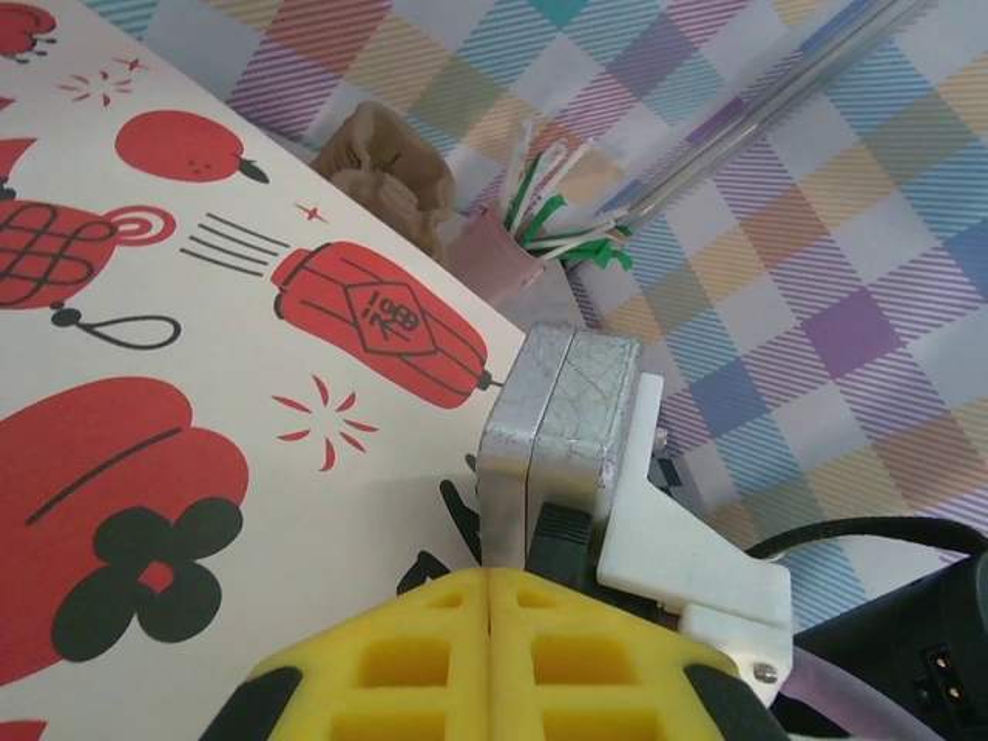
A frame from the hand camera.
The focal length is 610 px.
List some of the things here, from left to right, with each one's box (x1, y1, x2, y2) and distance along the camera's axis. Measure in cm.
- brown paper bag: [312, 102, 455, 262]; 52.9 cm
- pink cup: [446, 205, 546, 306]; 66.2 cm

